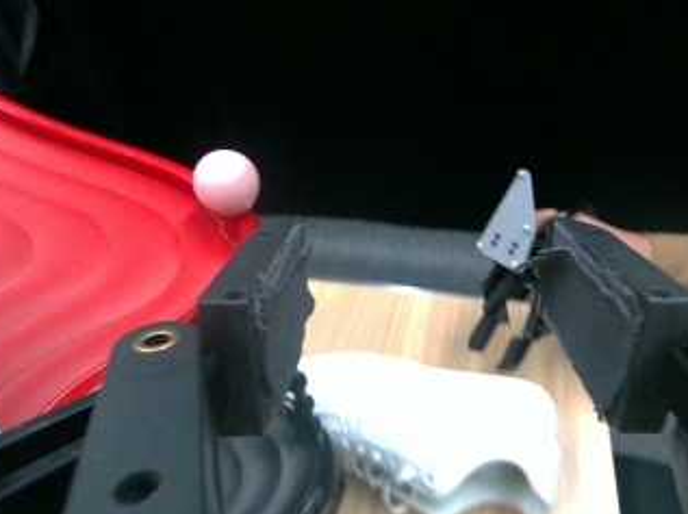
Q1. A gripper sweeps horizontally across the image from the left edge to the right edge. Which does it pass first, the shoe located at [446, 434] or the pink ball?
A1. the pink ball

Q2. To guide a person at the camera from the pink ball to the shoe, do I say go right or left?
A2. right

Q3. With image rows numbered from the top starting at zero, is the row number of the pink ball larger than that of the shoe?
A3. no

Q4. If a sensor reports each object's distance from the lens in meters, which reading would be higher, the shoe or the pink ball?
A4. the shoe

